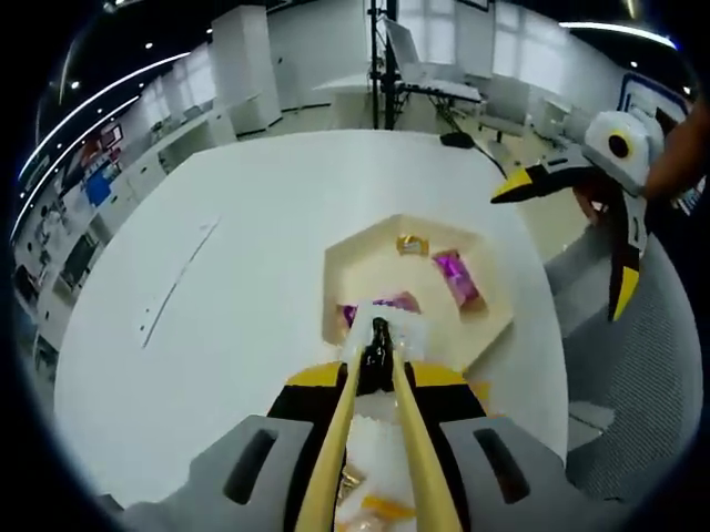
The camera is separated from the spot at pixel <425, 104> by 189.7 centimeters.
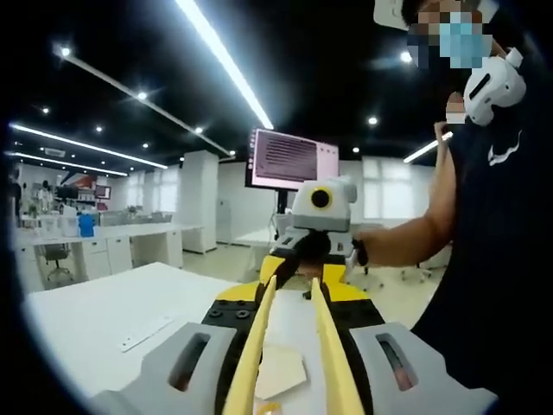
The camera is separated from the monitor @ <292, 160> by 101.2 centimeters.
